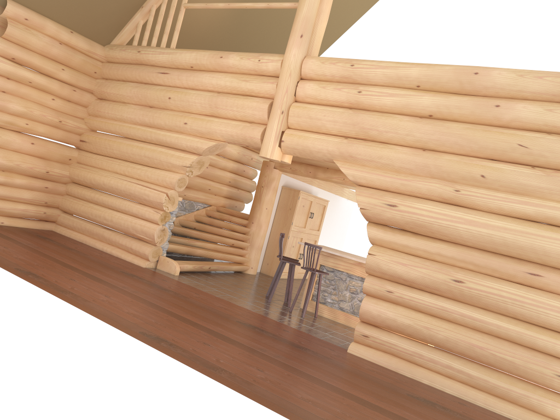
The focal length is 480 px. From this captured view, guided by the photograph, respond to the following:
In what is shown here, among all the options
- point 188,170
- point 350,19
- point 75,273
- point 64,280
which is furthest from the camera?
point 350,19

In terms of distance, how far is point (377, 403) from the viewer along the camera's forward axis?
5.29 meters

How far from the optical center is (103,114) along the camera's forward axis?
428 inches

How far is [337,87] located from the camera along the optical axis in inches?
315

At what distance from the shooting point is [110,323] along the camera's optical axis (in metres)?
5.66

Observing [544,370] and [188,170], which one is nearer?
[544,370]

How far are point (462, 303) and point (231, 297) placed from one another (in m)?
4.06

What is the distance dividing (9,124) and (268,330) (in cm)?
690

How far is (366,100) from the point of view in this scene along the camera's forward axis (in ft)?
25.3

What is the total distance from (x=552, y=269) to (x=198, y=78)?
6.98 metres

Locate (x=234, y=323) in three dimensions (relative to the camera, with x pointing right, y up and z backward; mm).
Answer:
(-669, -1663, -7105)

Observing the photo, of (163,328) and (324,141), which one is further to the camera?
(324,141)

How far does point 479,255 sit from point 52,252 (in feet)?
23.4

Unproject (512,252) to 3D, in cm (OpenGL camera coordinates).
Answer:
(304, -55, -633)

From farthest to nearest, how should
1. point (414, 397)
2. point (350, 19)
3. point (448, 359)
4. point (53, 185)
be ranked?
point (350, 19)
point (53, 185)
point (448, 359)
point (414, 397)

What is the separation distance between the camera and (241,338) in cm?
644

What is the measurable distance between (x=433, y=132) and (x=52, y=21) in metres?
8.06

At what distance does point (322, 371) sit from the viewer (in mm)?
5944

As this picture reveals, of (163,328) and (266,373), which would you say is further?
(163,328)

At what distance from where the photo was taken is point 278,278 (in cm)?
938

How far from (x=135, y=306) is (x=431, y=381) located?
4.14 m

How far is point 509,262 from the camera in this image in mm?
6408

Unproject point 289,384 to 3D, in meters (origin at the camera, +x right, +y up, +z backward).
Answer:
(0.10, -1.87, -5.18)
